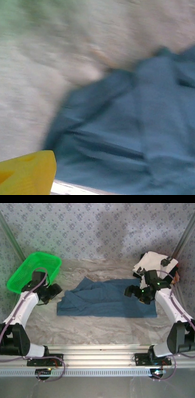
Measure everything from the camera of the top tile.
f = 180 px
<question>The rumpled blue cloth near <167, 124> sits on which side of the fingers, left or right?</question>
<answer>Should be right.</answer>
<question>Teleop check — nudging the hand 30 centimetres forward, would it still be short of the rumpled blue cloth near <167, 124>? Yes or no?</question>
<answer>No.</answer>
